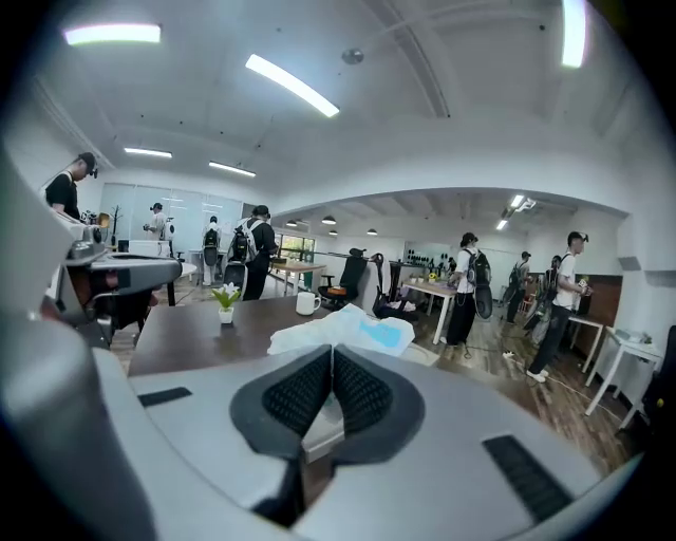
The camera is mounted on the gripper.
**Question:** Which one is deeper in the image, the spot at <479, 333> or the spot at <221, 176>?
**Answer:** Of the spot at <221, 176> and the spot at <479, 333>, the more distant from the viewpoint is the spot at <221, 176>.

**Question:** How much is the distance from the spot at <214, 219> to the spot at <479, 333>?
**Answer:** As the crow flies, the spot at <214, 219> to the spot at <479, 333> is 22.9 feet.

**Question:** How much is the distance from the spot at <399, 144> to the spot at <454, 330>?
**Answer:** Measured point to point, the spot at <399, 144> and the spot at <454, 330> are 10.0 feet apart.

